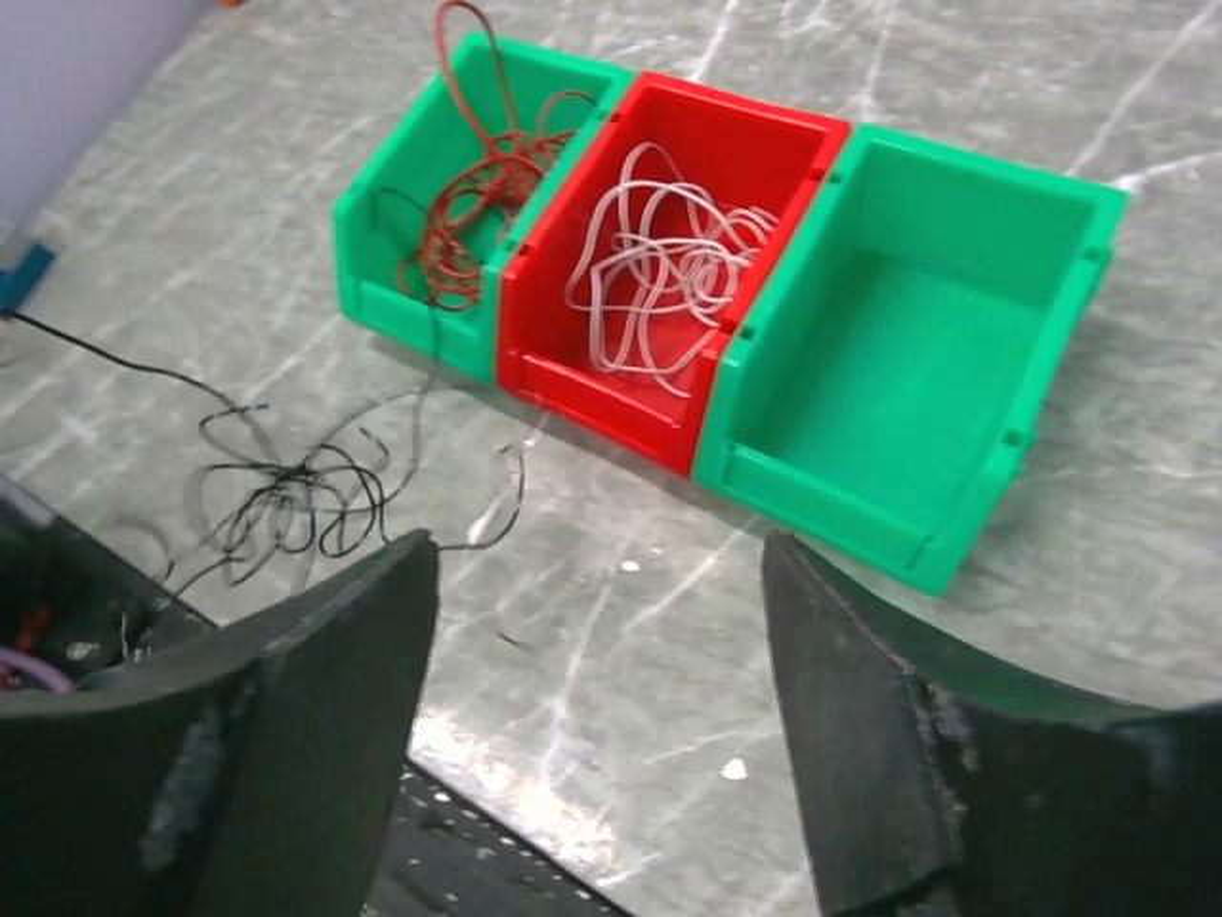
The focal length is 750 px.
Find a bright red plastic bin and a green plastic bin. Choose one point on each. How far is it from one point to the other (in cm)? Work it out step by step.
Bright red plastic bin: at (760, 153), depth ≈ 38.8 cm
Green plastic bin: at (888, 367), depth ≈ 38.4 cm
Offset across the image ≈ 12.9 cm
Depth offset = 38.8 − 38.4 = 0.4 cm
Distance = √(offset across the image² + depth offset²) = √(12.9² + 0.4²) = 12.9 cm
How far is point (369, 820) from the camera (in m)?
0.111
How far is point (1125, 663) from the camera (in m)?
0.313
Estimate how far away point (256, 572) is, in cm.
42.8
